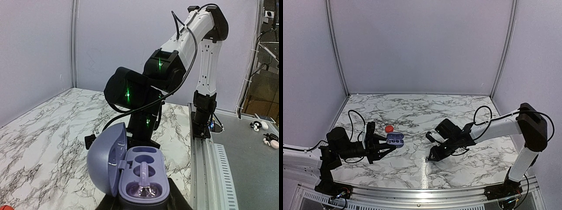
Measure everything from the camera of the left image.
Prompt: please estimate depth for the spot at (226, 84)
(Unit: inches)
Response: roughly 26.5 inches

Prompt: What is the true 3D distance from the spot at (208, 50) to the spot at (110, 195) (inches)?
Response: roughly 18.3 inches

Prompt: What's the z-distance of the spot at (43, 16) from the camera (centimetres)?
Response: roughly 52.4 centimetres

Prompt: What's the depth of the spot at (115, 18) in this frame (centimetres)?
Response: roughly 69.0 centimetres

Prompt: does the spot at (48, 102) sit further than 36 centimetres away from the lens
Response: yep

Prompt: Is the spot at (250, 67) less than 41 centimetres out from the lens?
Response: nope

